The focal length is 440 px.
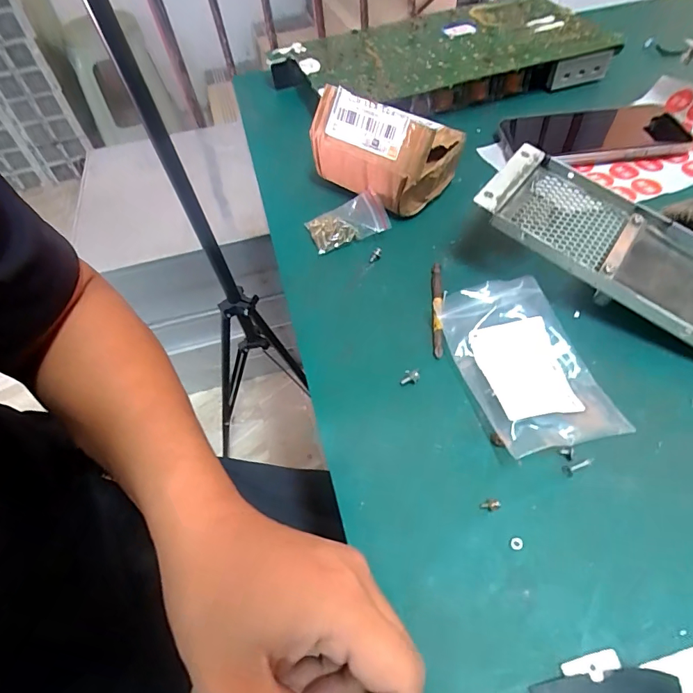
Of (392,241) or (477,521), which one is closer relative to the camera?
(477,521)

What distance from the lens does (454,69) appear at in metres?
0.475

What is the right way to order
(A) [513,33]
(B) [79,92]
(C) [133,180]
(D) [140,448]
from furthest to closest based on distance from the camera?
(B) [79,92] > (C) [133,180] > (A) [513,33] > (D) [140,448]

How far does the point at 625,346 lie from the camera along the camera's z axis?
293 millimetres

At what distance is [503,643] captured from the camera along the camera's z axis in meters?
0.205

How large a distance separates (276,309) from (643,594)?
0.922 m

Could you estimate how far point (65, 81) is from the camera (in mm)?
1885

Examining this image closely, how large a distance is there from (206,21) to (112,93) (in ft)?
3.627

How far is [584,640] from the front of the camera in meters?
0.202

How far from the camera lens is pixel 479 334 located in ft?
0.954

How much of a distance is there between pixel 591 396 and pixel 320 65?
472 mm

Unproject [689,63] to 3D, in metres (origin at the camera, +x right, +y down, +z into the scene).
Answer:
(0.339, -0.280, 0.436)

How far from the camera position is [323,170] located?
40.7 centimetres

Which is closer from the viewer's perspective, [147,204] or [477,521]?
[477,521]

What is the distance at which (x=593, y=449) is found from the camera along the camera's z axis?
251 millimetres

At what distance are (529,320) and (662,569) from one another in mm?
151

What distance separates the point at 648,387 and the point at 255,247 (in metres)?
0.763

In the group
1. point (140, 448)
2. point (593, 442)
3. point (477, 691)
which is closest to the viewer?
point (477, 691)

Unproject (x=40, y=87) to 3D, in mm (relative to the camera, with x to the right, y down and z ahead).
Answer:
(-1284, -1088, 1852)

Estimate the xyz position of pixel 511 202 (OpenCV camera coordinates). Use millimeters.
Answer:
(119, -103, 317)

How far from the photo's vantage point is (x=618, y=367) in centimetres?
28.3

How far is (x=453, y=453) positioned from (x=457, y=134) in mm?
270

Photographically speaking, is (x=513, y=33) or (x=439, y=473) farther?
(x=513, y=33)
